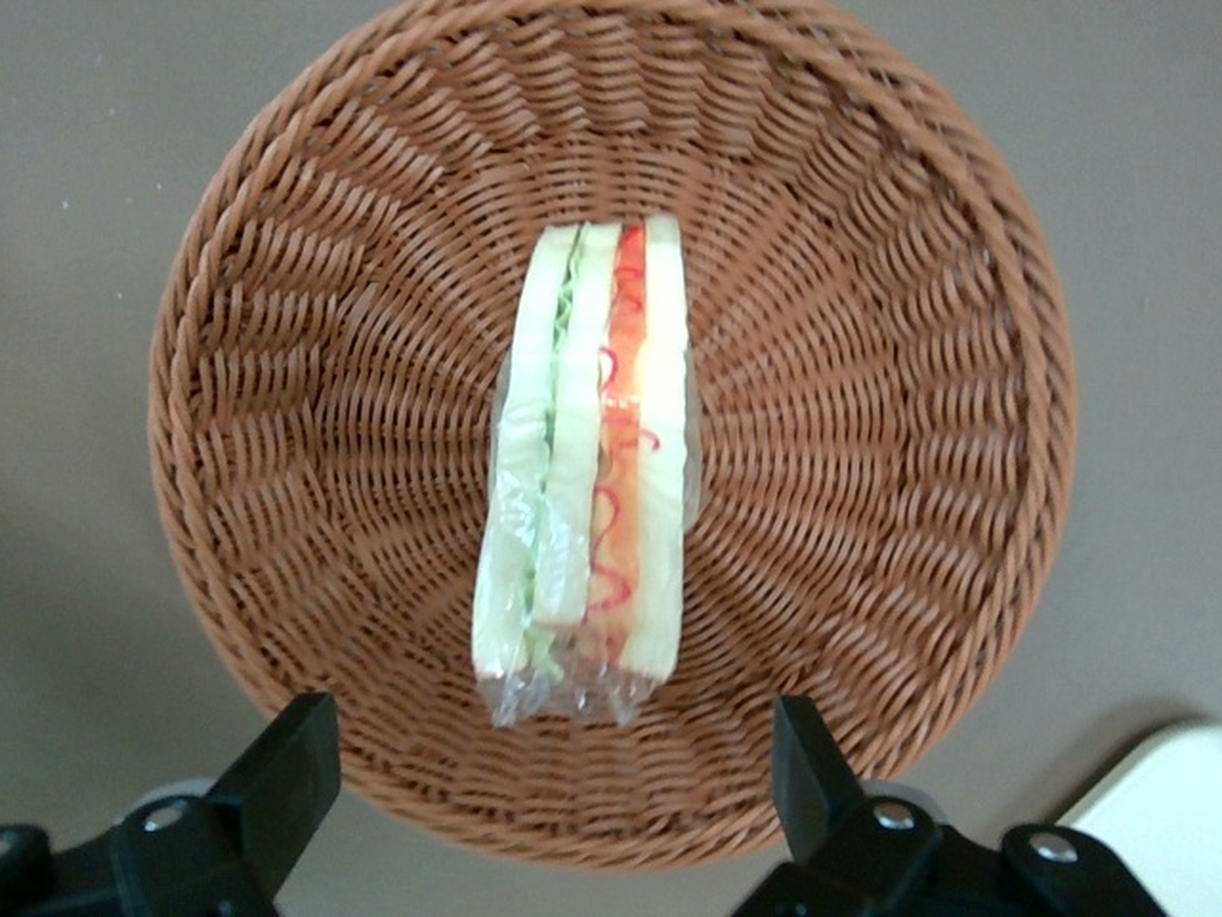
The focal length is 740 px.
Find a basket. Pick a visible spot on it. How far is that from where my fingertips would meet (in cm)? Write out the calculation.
Where the fingertips would meet: at (561, 705), depth ≈ 16.3 cm
Basket: at (881, 339), depth ≈ 26.8 cm
Forward = object depth - fingertip depth = 26.8 - 16.3 = 10.5 cm
Right of the fingertips ≈ 10.8 cm
Down from the fingertips ≈ -9.9 cm
Distance = √(forward² + right² + down²) = √(10.5² + 10.8² + (-9.9)²) = 18.0 cm
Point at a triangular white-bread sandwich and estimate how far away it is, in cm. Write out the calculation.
Position in the image: (520, 472)
Edge pixels: (497, 448), (546, 454)
Size in the image = √((546 - 497)² + (454 - 448)²) = 49 px
Physical size ≈ 1.3 cm
Distance from the camera = focal length · physical size / size in the image = 740 · 1.3 / 49 = 19.6 cm
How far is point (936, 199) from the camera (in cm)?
22.3
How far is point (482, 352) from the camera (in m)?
0.269
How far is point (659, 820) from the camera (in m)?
0.264
